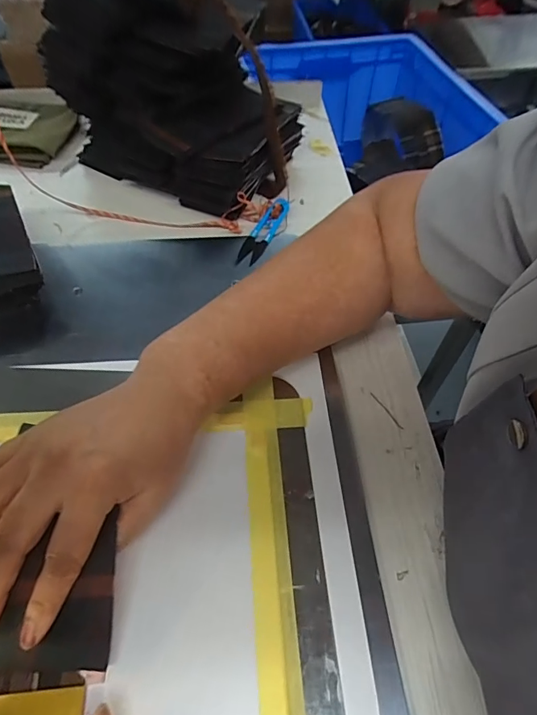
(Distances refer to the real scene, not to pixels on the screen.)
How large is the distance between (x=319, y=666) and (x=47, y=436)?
201 millimetres

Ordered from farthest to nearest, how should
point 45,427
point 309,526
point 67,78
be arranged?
point 67,78
point 309,526
point 45,427

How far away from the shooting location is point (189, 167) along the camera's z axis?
1.516 feet

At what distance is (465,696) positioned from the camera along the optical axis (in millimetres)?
246

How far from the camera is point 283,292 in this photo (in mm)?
306

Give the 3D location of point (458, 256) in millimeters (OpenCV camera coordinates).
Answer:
(115, -62, 269)

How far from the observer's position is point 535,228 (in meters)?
0.22

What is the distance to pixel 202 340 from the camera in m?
0.29

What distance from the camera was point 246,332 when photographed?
294mm

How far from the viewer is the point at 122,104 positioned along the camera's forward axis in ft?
1.58

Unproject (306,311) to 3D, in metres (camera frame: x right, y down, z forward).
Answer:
(0.027, -0.032, 0.308)

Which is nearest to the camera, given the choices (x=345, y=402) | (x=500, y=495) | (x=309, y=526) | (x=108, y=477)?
(x=500, y=495)

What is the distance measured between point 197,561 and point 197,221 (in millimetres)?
343

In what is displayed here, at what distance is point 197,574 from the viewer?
0.28 m

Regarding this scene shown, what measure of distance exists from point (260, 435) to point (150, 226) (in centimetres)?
28.1

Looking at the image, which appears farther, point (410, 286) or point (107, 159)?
point (107, 159)

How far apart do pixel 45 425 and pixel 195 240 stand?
0.26 metres

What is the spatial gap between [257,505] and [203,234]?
29.7 centimetres

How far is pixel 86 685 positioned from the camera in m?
0.24

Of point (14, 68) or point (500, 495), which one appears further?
point (14, 68)

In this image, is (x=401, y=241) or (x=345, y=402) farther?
(x=345, y=402)

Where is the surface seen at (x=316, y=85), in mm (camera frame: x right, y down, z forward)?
(70, -395, 642)

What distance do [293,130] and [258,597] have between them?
519 millimetres
